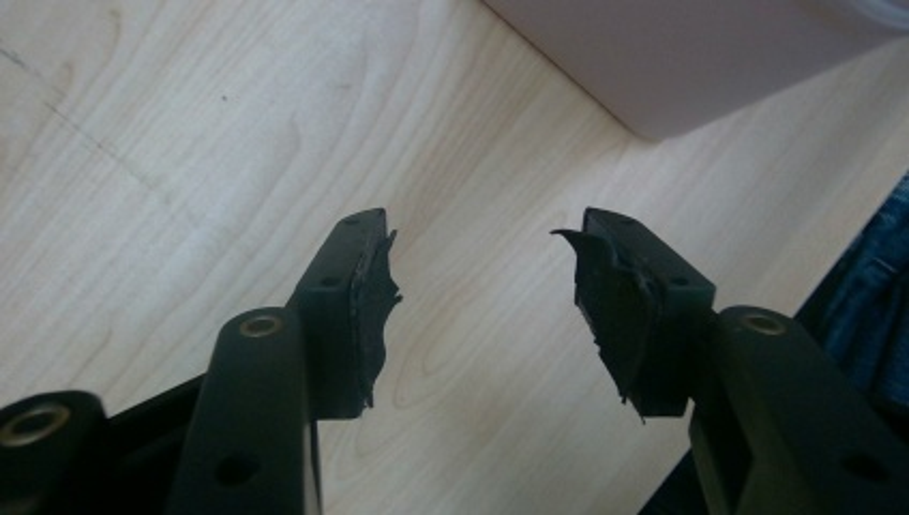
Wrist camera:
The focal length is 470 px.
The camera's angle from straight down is 3°.
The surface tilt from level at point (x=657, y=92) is 88°.
